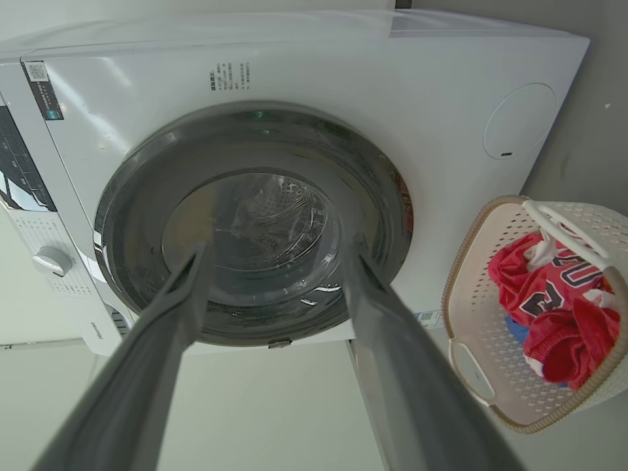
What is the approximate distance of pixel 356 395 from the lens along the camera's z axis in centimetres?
139.7

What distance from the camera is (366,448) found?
1.25 meters

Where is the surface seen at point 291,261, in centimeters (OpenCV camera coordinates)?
(-4.6, 5.0, 63.2)

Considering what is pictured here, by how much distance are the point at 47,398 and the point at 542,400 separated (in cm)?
158.2

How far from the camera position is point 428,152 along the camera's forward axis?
19.41 inches

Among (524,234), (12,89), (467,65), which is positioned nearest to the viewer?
(12,89)

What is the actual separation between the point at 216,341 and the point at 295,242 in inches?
10.01

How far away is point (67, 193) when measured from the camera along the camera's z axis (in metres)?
0.41

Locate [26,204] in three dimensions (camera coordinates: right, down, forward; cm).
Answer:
(-41.7, -4.5, 41.4)

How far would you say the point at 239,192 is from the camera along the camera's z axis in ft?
1.65

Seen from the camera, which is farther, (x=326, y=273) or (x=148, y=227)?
(x=326, y=273)

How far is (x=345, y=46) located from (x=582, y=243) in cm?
33.2

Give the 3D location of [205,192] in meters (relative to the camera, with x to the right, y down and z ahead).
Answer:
(-0.163, -0.064, 0.465)

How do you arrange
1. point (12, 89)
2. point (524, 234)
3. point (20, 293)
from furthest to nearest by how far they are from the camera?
point (20, 293) > point (524, 234) > point (12, 89)

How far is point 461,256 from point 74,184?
1.973 ft

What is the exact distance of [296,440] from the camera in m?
1.24

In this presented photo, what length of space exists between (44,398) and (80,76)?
4.651 feet

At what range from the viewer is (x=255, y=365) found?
1.45 m

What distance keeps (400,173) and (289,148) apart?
0.16 meters

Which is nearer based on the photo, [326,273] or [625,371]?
[625,371]

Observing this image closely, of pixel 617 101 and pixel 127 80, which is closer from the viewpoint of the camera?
pixel 127 80

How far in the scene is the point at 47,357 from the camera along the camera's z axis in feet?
4.16

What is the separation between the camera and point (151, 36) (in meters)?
0.36
